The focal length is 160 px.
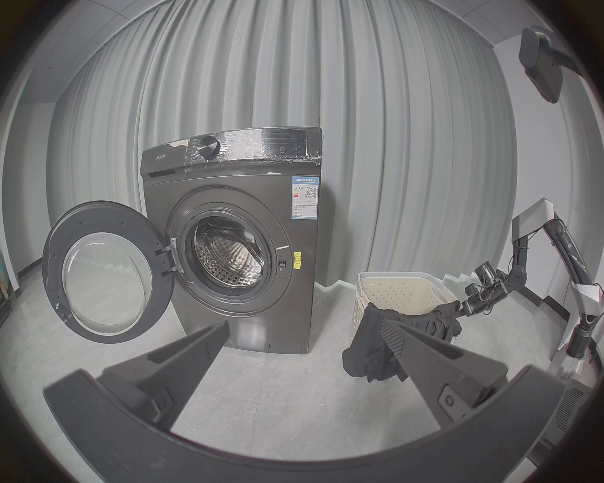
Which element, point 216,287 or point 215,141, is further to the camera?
point 216,287

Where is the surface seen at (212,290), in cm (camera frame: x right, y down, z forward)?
(-32.7, 18.5, 53.5)

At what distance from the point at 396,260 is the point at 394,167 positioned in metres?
0.66

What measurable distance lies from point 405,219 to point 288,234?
96.0cm

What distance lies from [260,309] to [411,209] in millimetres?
1106

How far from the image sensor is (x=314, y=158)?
370 mm

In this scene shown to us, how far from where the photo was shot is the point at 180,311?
1.879 ft

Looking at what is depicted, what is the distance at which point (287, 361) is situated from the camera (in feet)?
1.99

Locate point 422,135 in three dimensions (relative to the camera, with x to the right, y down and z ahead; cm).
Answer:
(78.0, -68.0, 79.0)

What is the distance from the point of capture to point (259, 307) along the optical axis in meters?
0.54

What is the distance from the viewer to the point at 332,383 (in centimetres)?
50.8

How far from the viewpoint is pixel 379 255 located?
1092 millimetres

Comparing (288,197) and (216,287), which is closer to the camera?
(288,197)

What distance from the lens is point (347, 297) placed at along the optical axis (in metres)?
1.04

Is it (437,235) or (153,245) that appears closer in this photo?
(153,245)

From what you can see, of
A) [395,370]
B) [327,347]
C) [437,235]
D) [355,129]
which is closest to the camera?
[395,370]

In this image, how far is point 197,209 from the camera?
43.8 centimetres

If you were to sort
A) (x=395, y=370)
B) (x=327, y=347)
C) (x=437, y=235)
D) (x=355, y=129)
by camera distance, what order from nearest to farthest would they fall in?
(x=395, y=370) < (x=327, y=347) < (x=355, y=129) < (x=437, y=235)

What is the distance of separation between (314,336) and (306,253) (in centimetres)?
52.5

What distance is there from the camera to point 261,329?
57.3 centimetres

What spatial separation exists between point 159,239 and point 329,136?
0.96 metres

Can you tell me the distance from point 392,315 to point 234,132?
683 millimetres

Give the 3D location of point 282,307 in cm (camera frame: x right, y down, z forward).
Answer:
(-6.6, 23.2, 53.3)
